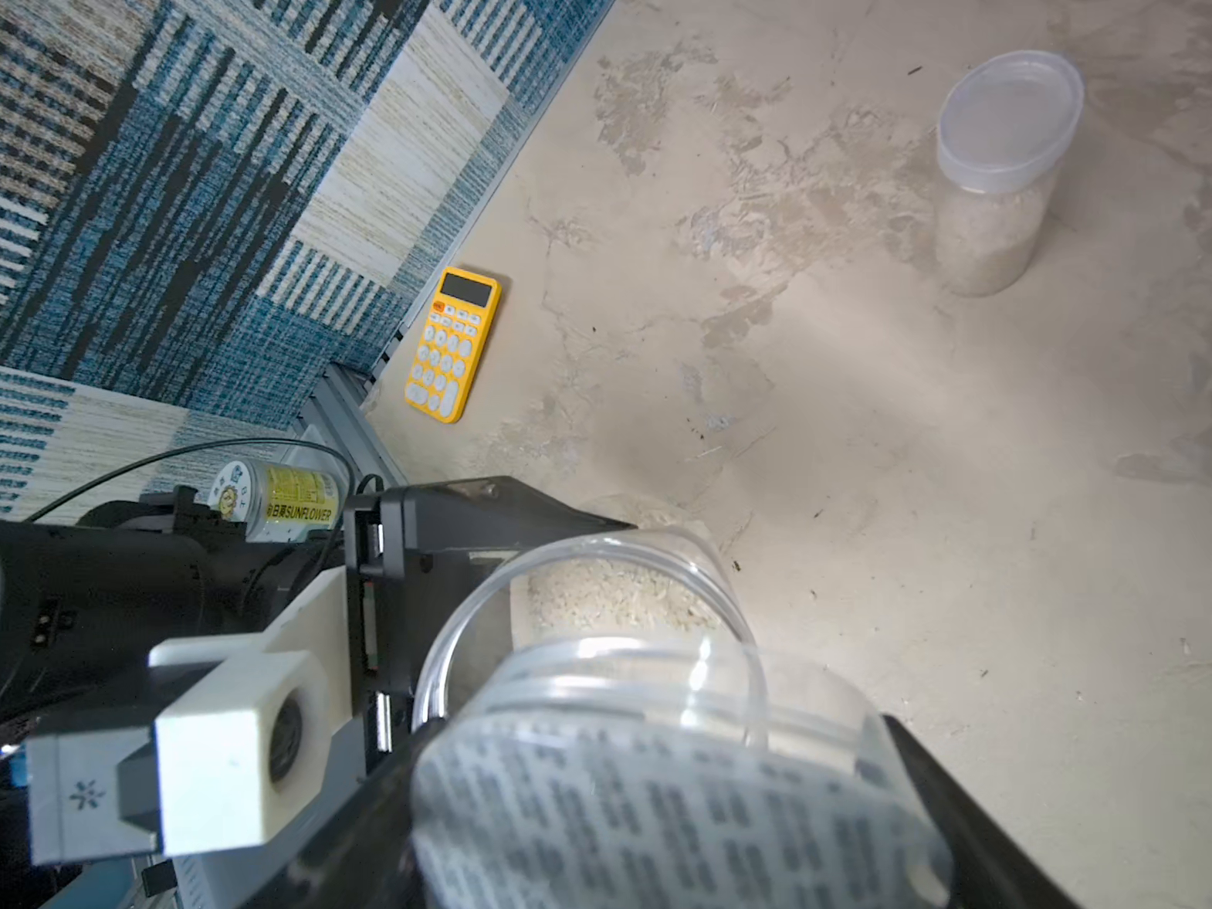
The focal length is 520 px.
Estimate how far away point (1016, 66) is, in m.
0.23
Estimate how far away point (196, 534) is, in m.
0.24
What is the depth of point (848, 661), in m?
0.33
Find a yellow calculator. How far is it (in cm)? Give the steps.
Position in the image: (463, 306)
Edge pixels: (426, 413), (471, 273)
Span in pixels = √((471 − 426)² + (413 − 273)²) = 147 px
Actual span ≈ 13.9 cm
Depth = focal length × actual span / span in pixels = 520 × 13.9 / 147 = 49.2 cm
